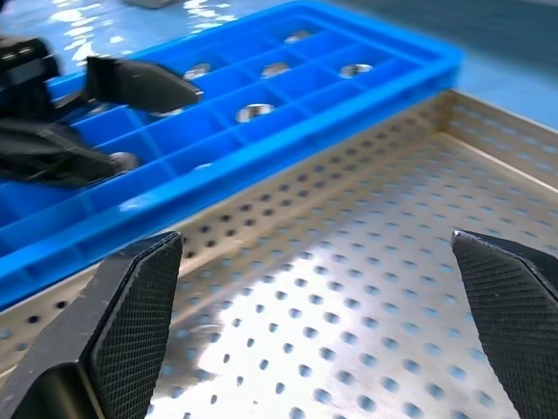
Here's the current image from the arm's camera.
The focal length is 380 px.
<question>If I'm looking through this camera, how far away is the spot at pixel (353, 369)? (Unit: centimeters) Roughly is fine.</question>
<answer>19 cm</answer>
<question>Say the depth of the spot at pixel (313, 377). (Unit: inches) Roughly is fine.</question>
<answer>8 in</answer>
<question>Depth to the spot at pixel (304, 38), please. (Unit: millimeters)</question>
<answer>396 mm</answer>
